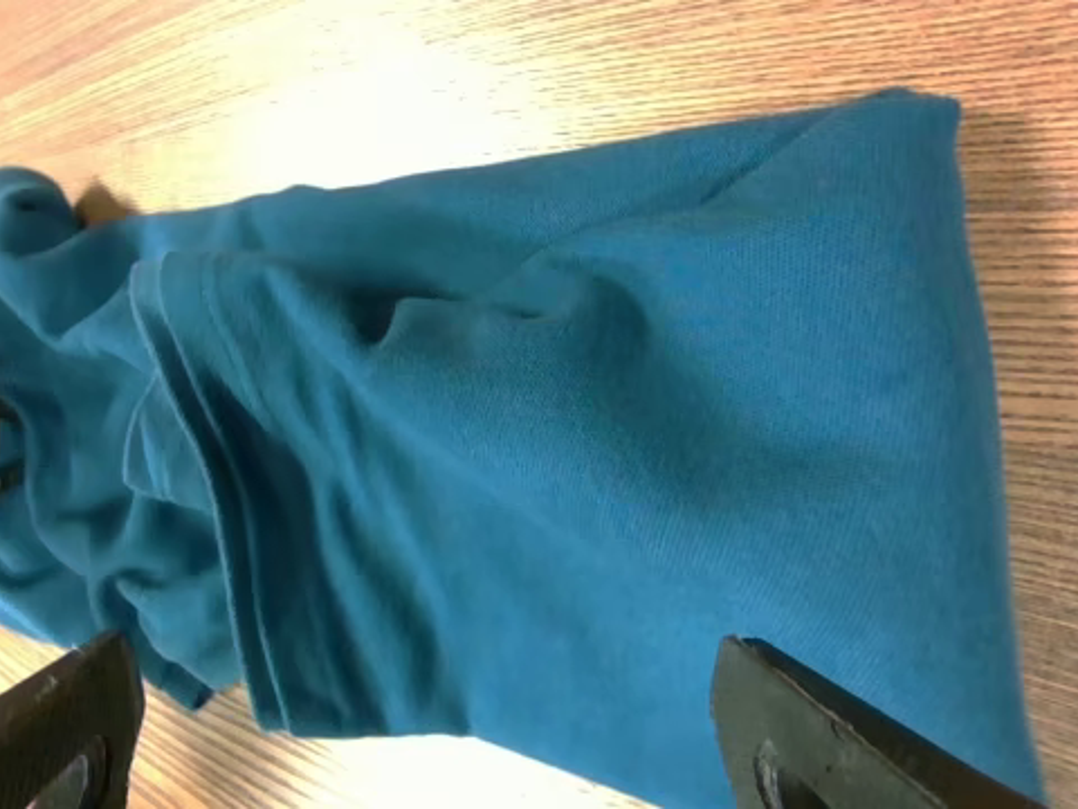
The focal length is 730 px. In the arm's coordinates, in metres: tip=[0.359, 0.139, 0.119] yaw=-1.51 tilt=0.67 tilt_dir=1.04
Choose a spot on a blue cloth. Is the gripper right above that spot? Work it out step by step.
Blue cloth: at (506, 425)
Spot straight below the gripper: (671, 519)
Gap right in the image ~ -0.040 m
Gap up in the image ~ 0.021 m
Image right, in the arm's axes = (cos(yaw), sin(yaw)) = (cos(-1.51), sin(-1.51)) = (0.061, -0.998)
Image up, in the arm's axes = (-sin(yaw), cos(yaw)) = (0.998, 0.061)
Move = gap right * image right + gap up * image up = -0.040 * (0.061, -0.998) + 0.021 * (0.998, 0.061) = (0.019, 0.041) m
Goal = tip + move = (0.359, 0.139) + (0.019, 0.041) = (0.378, 0.180) m
Length of the move = sqrt(0.019**2 + 0.041**2) = 0.045 m
Lined up (within 0.02 m)? 0.045 >= 0.02, so no
